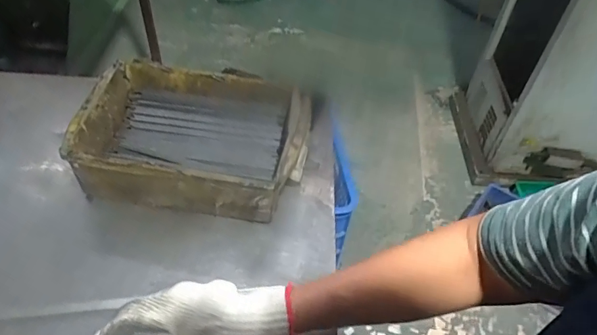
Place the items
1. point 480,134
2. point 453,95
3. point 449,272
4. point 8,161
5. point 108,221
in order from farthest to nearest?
point 453,95
point 480,134
point 8,161
point 108,221
point 449,272

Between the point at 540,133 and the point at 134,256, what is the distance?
1191 millimetres

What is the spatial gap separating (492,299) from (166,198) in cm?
34.8

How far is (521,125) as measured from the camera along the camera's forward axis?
4.150 ft

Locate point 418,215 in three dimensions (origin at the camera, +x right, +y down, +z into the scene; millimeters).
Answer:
(373, 150, 1414)

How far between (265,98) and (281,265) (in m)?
0.22

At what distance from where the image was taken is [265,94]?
0.59m

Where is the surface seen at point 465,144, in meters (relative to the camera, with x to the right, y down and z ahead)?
(0.570, -0.080, 1.554)

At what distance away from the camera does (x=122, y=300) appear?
1.476 feet

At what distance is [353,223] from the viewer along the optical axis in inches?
53.43

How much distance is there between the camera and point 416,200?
4.837ft

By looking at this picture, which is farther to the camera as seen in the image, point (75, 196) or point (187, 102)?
point (187, 102)

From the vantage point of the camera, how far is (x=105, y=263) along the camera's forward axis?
18.71 inches

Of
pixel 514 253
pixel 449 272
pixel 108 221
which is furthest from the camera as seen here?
pixel 108 221

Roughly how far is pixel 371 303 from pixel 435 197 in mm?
1136

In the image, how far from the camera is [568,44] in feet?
3.35

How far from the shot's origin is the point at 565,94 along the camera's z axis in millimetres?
1168

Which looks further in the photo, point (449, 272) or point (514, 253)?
point (449, 272)

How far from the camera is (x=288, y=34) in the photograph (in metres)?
2.17

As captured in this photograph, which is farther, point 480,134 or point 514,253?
point 480,134

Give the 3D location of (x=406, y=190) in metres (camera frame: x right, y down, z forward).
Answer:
(0.359, 0.075, 1.507)

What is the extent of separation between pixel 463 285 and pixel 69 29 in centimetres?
182.6

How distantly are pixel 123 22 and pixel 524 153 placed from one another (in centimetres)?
164.9
